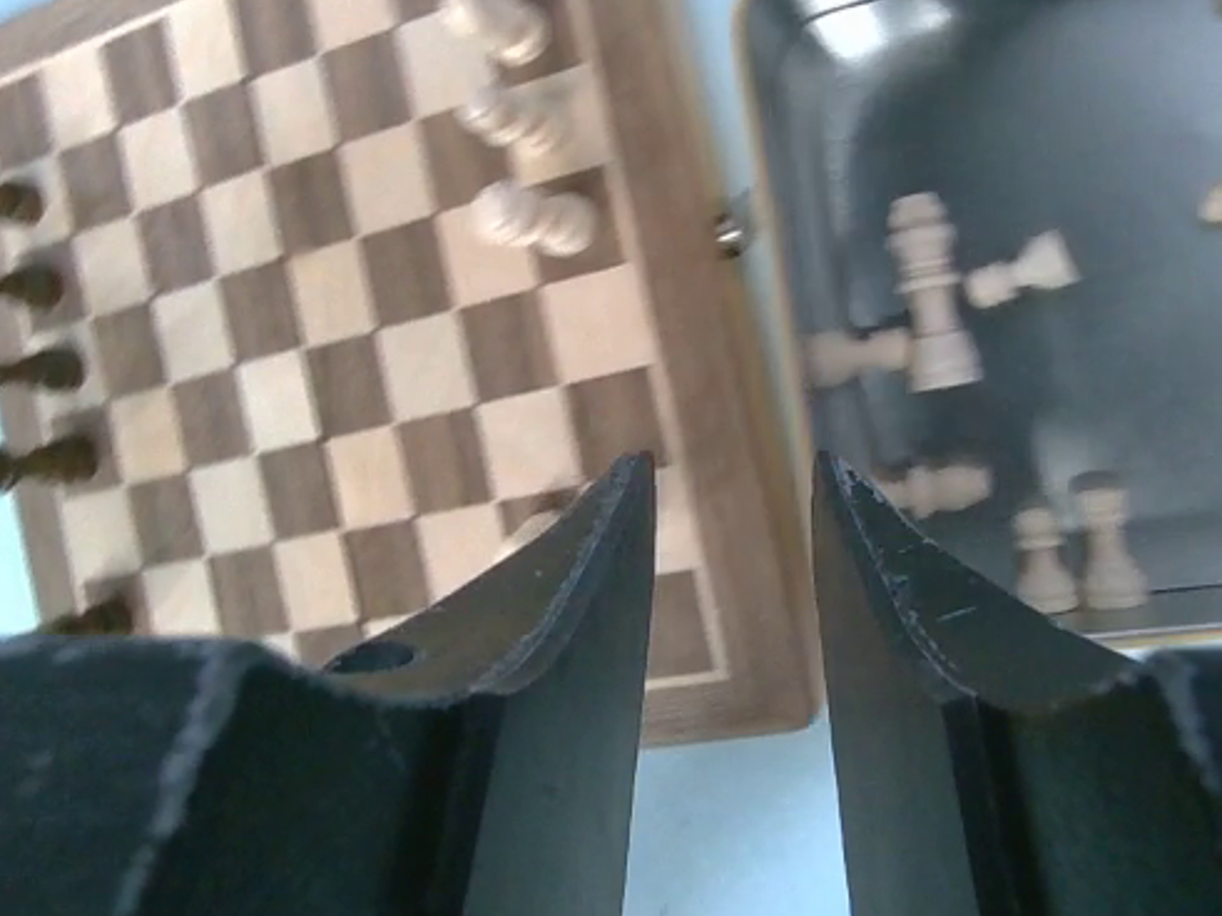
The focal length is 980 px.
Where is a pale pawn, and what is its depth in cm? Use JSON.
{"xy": [1041, 267], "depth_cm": 26.5}
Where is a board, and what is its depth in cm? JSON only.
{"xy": [339, 392], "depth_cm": 31.5}
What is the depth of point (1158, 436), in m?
0.267
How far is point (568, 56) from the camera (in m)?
0.289
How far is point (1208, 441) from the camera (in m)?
0.264
